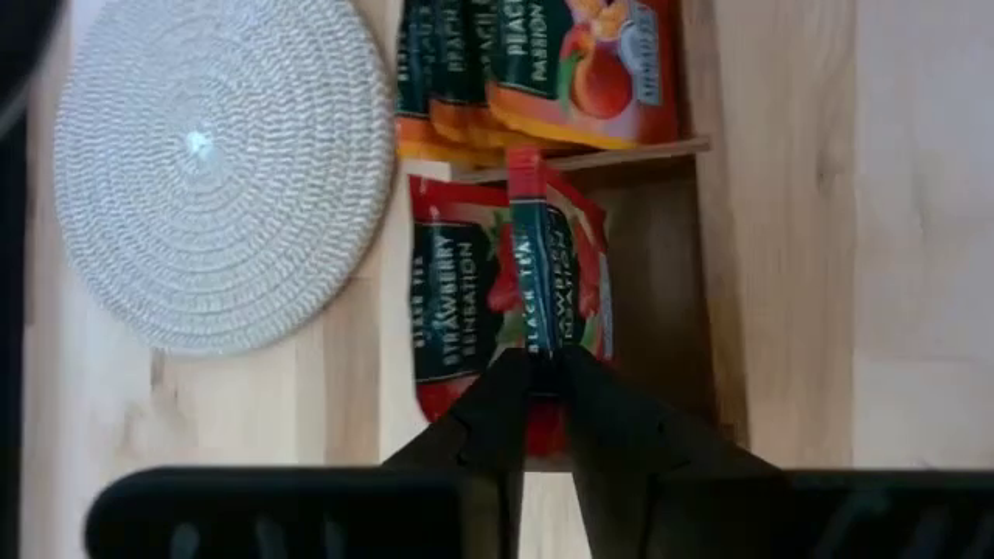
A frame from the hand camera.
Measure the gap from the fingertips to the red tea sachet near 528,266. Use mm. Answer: Approximately 24 mm.
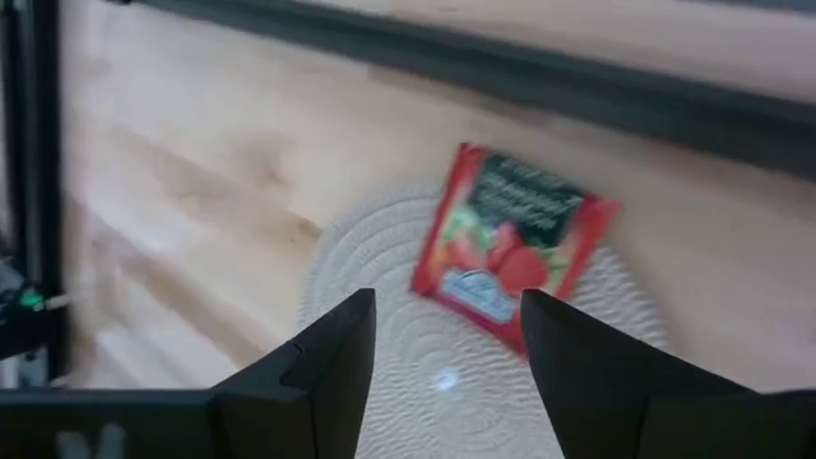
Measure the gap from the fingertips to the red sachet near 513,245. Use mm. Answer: Approximately 69 mm.
